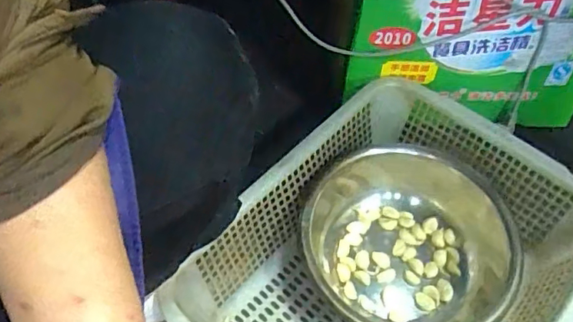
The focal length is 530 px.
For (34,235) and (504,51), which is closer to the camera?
(34,235)

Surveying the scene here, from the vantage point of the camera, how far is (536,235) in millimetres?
734

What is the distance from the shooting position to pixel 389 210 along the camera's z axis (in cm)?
78.5

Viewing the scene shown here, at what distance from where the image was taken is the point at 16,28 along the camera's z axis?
265mm

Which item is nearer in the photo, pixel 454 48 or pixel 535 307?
pixel 535 307

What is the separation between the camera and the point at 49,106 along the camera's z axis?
10.81 inches

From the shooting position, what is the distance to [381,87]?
783 mm

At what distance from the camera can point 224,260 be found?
0.666 meters

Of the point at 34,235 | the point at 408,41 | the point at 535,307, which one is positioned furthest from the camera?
the point at 408,41

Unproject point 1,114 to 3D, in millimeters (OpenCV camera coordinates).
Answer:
(-144, -23, 263)

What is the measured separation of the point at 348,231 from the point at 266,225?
0.443 ft

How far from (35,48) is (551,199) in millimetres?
654

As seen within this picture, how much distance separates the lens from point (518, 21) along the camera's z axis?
0.717 meters

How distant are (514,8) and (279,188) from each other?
394mm

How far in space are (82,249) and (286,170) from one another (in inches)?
16.73

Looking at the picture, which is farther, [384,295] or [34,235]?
[384,295]

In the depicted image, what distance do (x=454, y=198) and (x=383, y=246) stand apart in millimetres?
123

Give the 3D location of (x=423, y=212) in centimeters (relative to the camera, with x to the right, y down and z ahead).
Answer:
(20.0, 7.5, 77.6)

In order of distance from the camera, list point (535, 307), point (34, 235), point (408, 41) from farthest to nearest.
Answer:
point (408, 41) > point (535, 307) > point (34, 235)

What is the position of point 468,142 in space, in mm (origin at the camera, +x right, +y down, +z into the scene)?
(258, -26, 754)

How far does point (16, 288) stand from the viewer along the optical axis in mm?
270

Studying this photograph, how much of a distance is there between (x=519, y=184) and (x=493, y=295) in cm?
16.1

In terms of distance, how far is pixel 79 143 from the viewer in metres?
0.283
